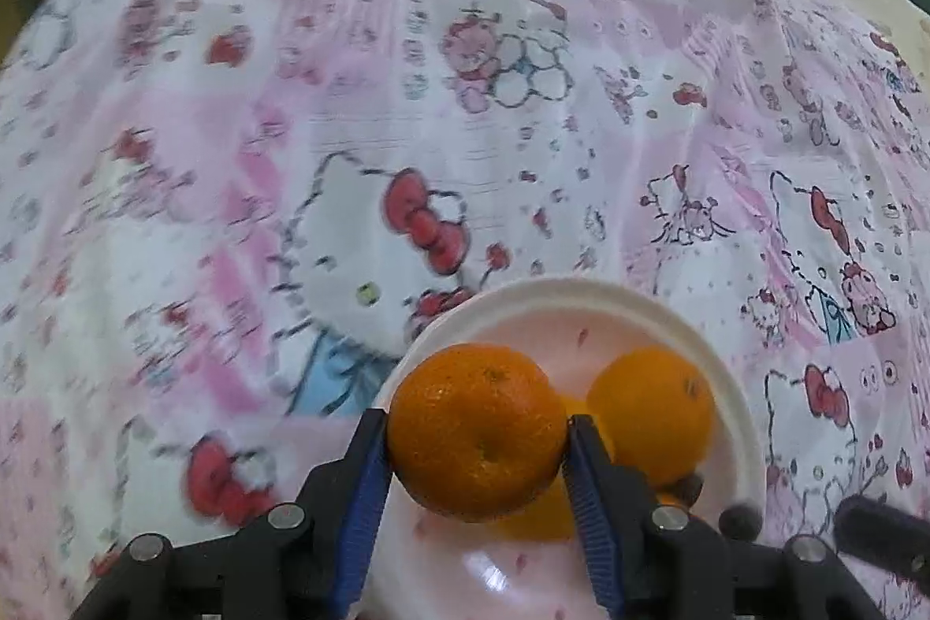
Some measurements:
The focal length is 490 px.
How far into the scene is the plate, counting from the camera? Give it in centimetres. Number only. Answer: 17.9
Would the small orange fruit seen at (x=474, y=431) go between two walls 8 cm apart? Yes or no? Answer: Yes
Measure how far the Hello Kitty cloth seen at (x=365, y=76) and the small orange fruit seen at (x=474, y=431) are from each other. Give it in centimetres. Number only. Answer: 24.1
What's the range from the camera to the small orange fruit seen at (x=474, y=431)? Give it in centimetres. Number only. Answer: 10.3
